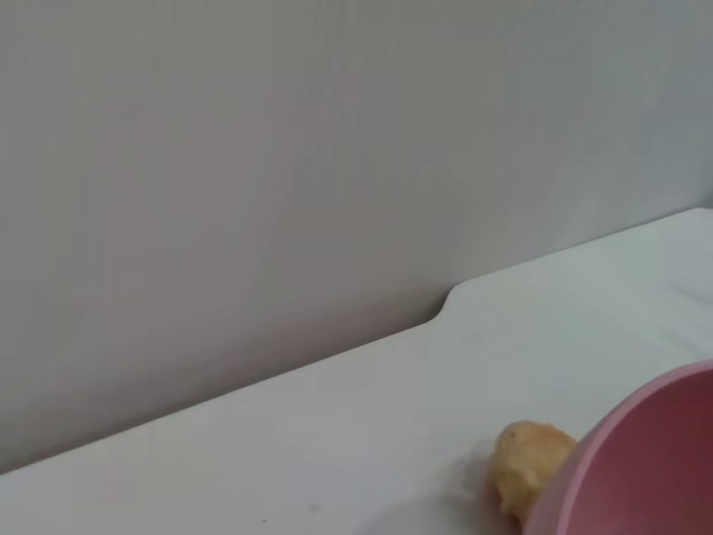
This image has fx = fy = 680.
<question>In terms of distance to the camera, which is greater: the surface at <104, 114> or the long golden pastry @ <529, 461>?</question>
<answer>long golden pastry @ <529, 461></answer>
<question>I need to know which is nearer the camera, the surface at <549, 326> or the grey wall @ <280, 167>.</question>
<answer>grey wall @ <280, 167></answer>
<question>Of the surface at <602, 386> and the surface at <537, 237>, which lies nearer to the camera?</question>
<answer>surface at <602, 386></answer>
